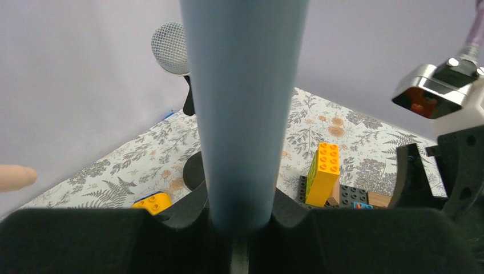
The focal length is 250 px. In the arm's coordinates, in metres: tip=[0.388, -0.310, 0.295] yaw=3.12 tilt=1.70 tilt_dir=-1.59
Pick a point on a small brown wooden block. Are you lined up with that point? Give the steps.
Small brown wooden block: pixel (378, 200)
Going straight down, the gripper lands: below the image
Error right in the image ~ 0.257 m
Error up in the image ~ 0.159 m
Image right, in the arm's axes = (cos(yaw), sin(yaw)) = (cos(3.12), sin(3.12)) = (-1.000, 0.022)
Image up, in the arm's axes = (-sin(yaw), cos(yaw)) = (-0.022, -1.000)
Move = error right * image right + error up * image up = 0.257 * (-1.000, 0.022) + 0.159 * (-0.022, -1.000) = (-0.260, -0.153) m
New position = tip + move = (0.388, -0.310) + (-0.260, -0.153) = (0.128, -0.463) m
Distance to move = sqrt((-0.260)**2 + (-0.153)**2) = 0.302 m
Lined up (within 0.02 m)? 0.302 >= 0.02, so no
